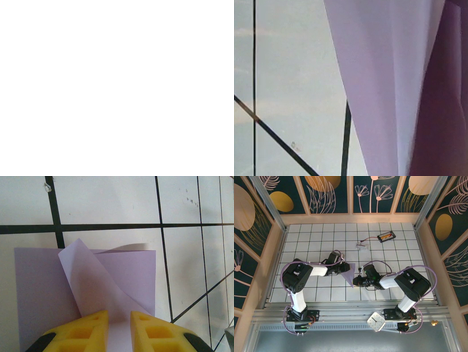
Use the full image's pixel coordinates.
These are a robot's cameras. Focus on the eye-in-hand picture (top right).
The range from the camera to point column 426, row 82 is 3.6 inches.
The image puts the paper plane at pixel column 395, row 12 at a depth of 4.0 inches.
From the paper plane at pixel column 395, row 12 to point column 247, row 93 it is 5.9 inches.
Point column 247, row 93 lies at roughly 8.9 inches from the camera.
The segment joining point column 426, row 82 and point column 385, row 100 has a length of 0.8 inches.
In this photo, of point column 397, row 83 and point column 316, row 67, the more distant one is point column 316, row 67.
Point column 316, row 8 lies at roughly 5.6 inches from the camera.
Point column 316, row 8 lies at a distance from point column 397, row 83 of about 2.3 inches.
